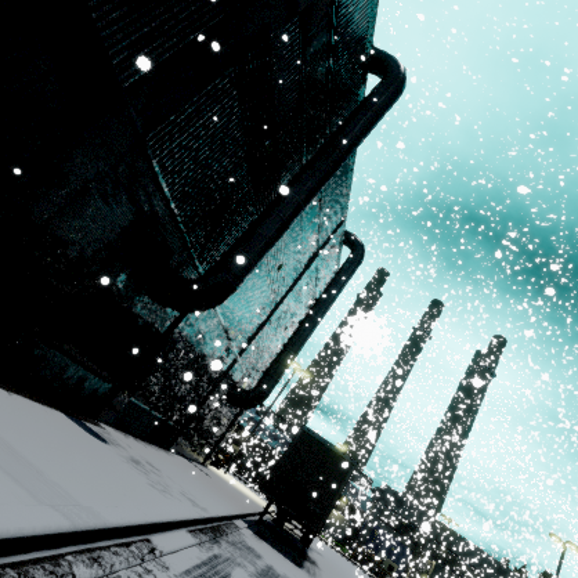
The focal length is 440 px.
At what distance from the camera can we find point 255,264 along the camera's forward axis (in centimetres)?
1295

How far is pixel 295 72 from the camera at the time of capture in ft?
41.4

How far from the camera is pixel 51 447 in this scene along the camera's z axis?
7394mm

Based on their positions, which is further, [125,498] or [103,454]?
[103,454]

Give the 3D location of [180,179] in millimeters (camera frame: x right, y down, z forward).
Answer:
(-2585, -2767, 11061)

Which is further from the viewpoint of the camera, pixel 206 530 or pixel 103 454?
pixel 206 530

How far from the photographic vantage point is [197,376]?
64.5ft

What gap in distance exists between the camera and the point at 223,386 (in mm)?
15541

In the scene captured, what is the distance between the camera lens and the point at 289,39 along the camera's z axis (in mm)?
11450

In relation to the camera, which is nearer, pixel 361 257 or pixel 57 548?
pixel 57 548

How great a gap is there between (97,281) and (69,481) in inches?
212

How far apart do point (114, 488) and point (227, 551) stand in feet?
14.9

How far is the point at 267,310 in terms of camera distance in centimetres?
2309

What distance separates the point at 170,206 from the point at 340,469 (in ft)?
40.5

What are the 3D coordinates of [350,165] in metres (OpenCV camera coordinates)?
(3.16, -6.31, 21.50)

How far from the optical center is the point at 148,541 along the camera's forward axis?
7.07 m

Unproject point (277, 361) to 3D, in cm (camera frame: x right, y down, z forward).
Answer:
(-47, 387, 2538)

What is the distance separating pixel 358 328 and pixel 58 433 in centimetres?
894

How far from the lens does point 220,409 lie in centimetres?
2565

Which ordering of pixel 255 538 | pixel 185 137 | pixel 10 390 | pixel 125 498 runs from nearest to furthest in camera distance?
pixel 125 498 < pixel 10 390 < pixel 185 137 < pixel 255 538

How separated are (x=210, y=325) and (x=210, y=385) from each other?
16.6 feet

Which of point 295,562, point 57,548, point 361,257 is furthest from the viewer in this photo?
point 361,257

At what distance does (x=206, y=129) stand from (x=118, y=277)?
4.16 meters
